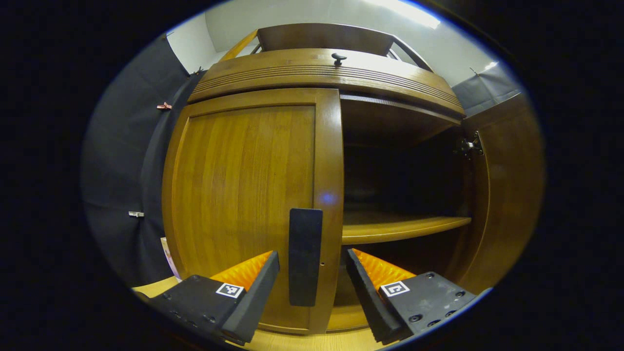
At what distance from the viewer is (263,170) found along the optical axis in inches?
7.15

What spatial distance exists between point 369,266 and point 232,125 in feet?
0.800

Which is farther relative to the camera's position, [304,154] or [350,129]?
[350,129]

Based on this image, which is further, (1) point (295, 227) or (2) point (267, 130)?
(2) point (267, 130)

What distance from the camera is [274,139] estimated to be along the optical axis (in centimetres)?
18.6

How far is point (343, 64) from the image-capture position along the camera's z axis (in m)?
0.199

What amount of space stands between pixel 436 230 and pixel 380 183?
34.6 cm

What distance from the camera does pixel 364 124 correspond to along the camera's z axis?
298mm

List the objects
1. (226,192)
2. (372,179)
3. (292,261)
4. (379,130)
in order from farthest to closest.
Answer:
(372,179) > (379,130) > (226,192) > (292,261)

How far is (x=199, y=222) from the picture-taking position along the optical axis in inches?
6.73

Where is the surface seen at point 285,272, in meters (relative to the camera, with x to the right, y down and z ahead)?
(-0.032, 0.137, 0.165)

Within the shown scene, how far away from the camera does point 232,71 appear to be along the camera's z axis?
20.5cm

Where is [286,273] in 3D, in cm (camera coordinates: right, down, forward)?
(-3.1, 14.0, 16.4)

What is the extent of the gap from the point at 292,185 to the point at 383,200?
440 millimetres

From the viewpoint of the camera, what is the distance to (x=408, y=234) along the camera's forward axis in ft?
0.603

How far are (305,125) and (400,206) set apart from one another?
0.459 meters

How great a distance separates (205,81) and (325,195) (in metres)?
0.342

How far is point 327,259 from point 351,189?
0.386 m

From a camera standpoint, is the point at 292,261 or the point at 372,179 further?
the point at 372,179

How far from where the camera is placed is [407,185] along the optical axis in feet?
1.437

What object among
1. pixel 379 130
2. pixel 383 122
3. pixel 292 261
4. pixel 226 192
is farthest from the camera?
pixel 379 130

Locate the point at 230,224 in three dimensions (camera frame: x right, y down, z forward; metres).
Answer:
(-0.102, 0.068, 0.173)

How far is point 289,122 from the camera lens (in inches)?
7.37
